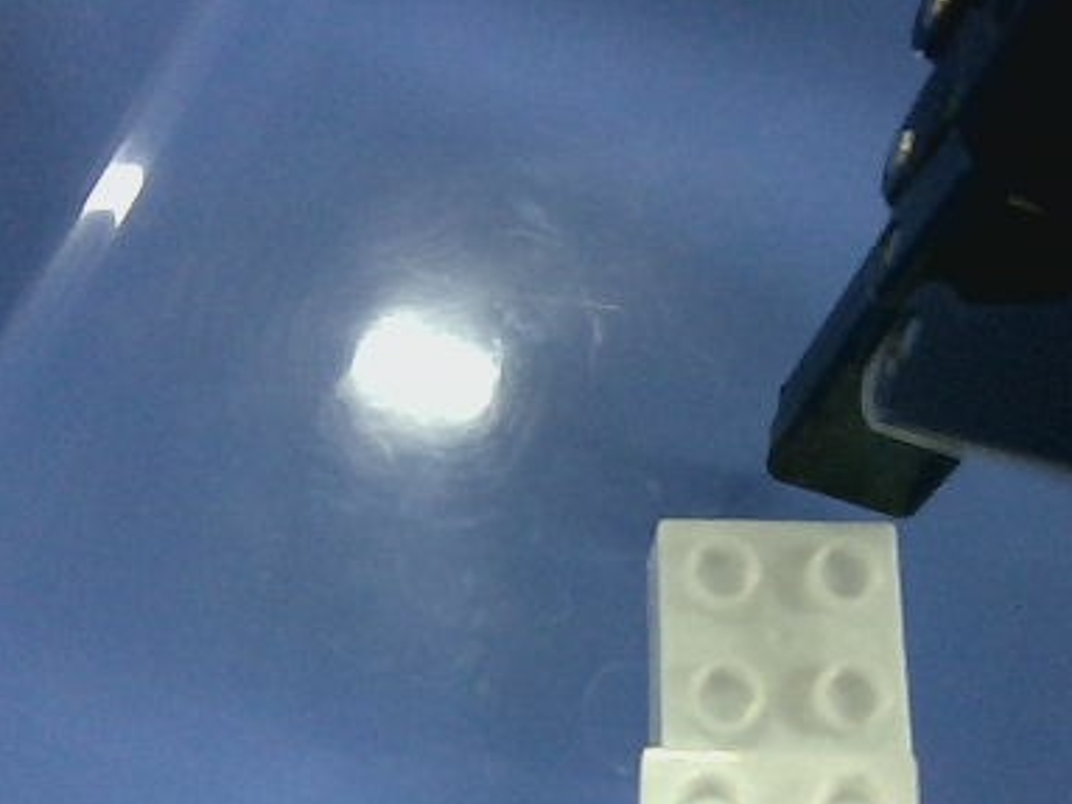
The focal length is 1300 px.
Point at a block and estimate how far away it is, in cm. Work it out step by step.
Location: (776, 628)
Endpoints: (653, 638), (902, 638)
Span in pixels = 902 - 653 = 249 px
True span ≈ 3.1 cm
Depth = focal length × true span / span in pixels = 1300 × 3.1 / 249 = 16.2 cm
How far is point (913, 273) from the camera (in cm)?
12.6
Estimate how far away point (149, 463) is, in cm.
18.8
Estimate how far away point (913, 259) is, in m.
0.125
